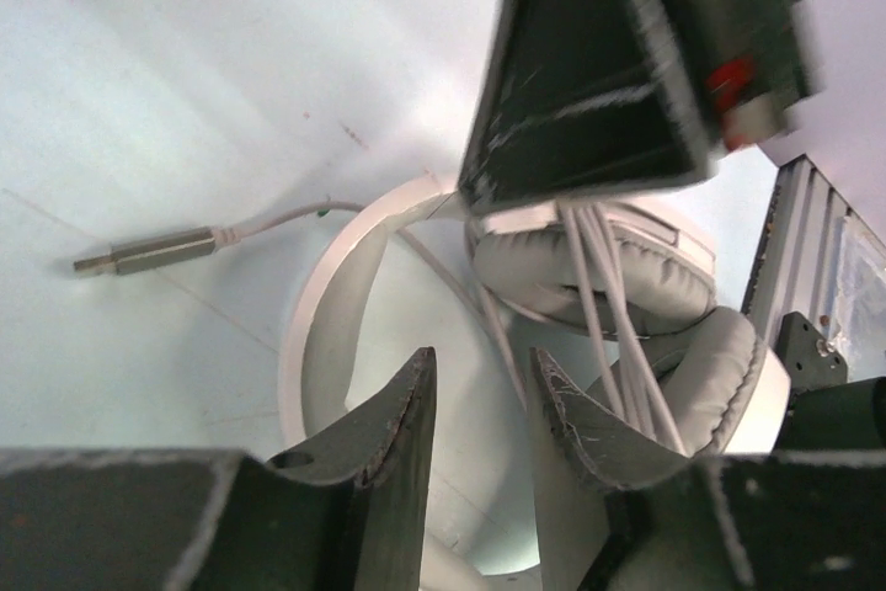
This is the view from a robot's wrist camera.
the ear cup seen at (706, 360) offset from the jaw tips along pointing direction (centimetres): 2.9
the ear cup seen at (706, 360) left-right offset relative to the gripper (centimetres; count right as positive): 8.6
